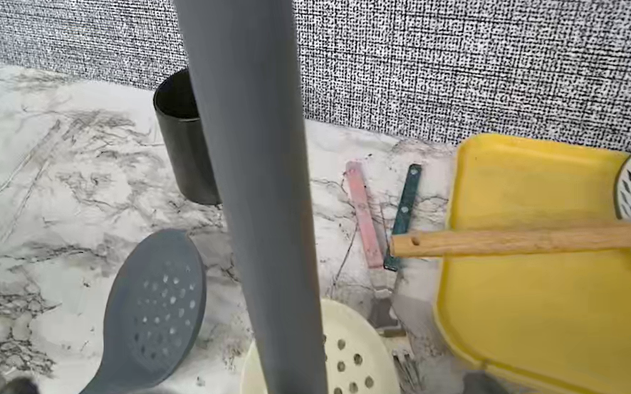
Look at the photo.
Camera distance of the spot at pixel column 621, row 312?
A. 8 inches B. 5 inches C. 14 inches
C. 14 inches

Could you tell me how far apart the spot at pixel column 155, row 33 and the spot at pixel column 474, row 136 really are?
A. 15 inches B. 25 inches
A. 15 inches

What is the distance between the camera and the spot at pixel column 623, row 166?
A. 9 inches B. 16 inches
B. 16 inches

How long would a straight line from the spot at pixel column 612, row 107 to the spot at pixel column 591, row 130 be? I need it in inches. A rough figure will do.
1 inch

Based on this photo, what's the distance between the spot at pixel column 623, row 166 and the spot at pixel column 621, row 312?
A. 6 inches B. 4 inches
B. 4 inches

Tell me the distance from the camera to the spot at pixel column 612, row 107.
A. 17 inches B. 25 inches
A. 17 inches

